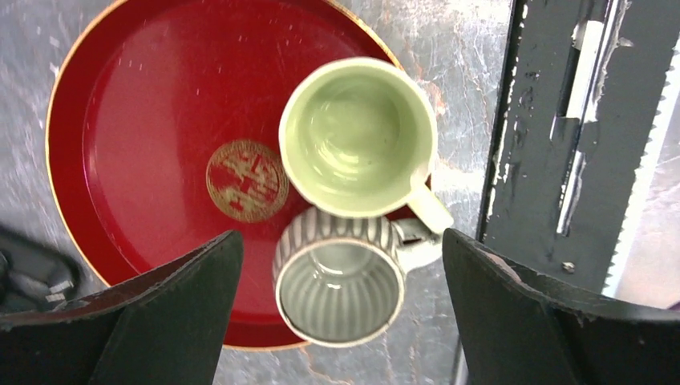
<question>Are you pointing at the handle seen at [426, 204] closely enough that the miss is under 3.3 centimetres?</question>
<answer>no</answer>
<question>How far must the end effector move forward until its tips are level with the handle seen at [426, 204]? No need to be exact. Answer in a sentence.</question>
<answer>Moving straight along its axis, the tool tip reaches the level of the handle seen at [426, 204] after 5 centimetres.</answer>
